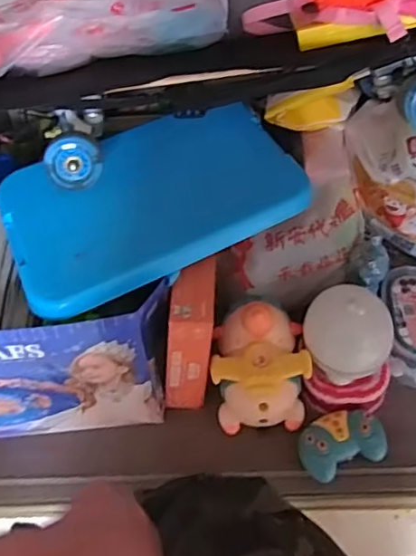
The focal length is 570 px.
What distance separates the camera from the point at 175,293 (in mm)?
715

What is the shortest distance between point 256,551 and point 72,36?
0.58 meters

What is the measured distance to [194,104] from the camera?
686mm

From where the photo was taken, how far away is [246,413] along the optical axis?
2.644 feet

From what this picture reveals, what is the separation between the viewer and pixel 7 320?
0.72 meters

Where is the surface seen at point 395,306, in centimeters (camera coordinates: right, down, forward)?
(27.6, 3.7, 85.2)

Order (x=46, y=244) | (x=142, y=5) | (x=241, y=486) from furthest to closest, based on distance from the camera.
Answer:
(x=46, y=244) > (x=142, y=5) > (x=241, y=486)

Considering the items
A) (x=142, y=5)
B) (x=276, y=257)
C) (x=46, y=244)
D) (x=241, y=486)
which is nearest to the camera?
(x=241, y=486)

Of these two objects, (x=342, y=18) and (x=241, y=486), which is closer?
(x=241, y=486)

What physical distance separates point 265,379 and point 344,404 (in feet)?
0.43

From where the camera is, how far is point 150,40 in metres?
0.71

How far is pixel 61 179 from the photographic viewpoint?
0.67 m

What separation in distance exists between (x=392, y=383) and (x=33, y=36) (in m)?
0.69

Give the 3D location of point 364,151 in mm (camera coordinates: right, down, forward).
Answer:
(228, -185, 811)

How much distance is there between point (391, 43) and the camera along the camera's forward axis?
631 mm

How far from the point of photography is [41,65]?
69.2 cm

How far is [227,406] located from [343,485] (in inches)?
7.14

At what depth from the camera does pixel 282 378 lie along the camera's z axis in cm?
77.6

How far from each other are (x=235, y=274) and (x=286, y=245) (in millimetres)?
85

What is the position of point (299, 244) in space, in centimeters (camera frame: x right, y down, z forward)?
(13.1, -5.1, 81.7)

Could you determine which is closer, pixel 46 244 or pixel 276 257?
pixel 46 244

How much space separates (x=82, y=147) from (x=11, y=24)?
15.4cm
